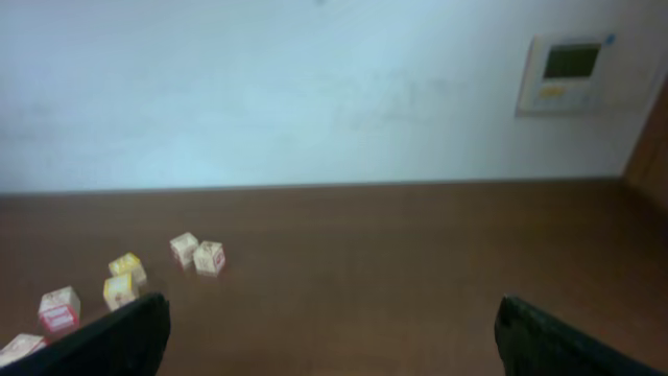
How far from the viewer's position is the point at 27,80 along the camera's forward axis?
0.591 meters

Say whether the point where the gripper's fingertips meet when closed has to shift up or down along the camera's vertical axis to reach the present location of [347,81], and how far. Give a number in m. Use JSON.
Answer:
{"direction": "up", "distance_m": 0.212}

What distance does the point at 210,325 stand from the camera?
1.287 feet

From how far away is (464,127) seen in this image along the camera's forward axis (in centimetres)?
60.9

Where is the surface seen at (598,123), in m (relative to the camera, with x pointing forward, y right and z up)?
(0.595, 0.475, 0.112)

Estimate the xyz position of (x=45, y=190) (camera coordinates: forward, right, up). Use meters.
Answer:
(0.696, -0.593, -0.008)

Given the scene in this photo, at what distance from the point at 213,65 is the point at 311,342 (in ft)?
1.508

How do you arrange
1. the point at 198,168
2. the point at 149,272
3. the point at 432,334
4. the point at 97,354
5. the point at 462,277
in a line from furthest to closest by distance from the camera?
the point at 198,168 > the point at 149,272 > the point at 462,277 > the point at 432,334 > the point at 97,354

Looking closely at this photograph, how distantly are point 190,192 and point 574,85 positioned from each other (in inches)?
28.00

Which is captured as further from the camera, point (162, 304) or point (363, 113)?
point (363, 113)

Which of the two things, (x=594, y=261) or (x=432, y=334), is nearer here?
(x=432, y=334)

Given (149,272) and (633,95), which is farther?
(633,95)

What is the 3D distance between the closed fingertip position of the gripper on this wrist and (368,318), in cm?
32.5

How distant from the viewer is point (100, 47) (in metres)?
0.560

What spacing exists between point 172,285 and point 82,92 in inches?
16.09

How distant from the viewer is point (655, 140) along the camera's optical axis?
1.894 ft

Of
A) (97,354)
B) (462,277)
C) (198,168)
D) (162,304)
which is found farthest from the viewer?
(198,168)

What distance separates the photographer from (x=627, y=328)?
0.368 metres

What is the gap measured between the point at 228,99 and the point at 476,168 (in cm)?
48.0

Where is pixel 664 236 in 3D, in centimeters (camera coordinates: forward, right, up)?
(50.0, 49.6, -7.4)

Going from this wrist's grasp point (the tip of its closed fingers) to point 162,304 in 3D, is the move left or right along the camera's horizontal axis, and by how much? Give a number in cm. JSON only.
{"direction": "left", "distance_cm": 4.6}

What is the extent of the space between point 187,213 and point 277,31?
1.133 feet

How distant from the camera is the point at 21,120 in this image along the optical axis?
24.67 inches

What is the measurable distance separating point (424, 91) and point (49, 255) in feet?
2.131

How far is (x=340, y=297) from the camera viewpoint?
0.422 m

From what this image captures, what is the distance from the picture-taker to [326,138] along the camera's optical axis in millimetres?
630

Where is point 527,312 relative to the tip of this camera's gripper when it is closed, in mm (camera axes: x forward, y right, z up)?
(-14, 48, 4)
